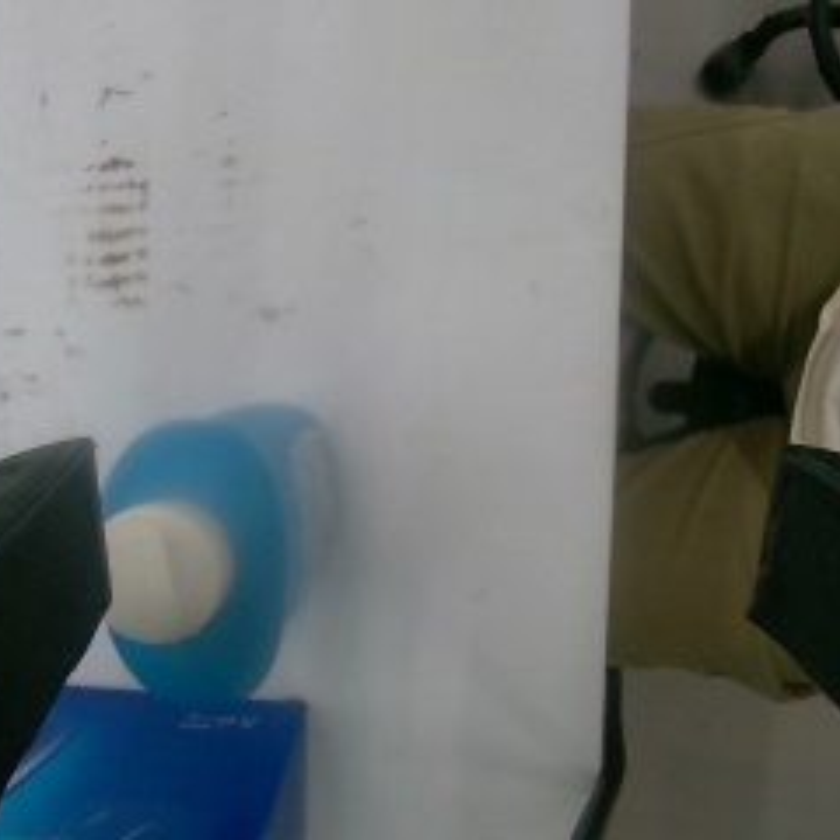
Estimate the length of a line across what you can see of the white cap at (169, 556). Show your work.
True size ≈ 3.2 cm
Edges: (169, 505), (169, 642)
Size in the image = 642 − 505 = 137 px
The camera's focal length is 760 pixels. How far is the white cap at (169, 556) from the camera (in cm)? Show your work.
Depth = focal length × true size / size in the image = 760 × 3.2 / 137 = 17.8 cm
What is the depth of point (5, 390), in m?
0.37
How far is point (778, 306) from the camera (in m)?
0.48
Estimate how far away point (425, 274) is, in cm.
35.6
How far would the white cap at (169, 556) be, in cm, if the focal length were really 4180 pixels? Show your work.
Depth = focal length × true size / size in the image = 4180 × 3.2 / 137 = 97.6 cm
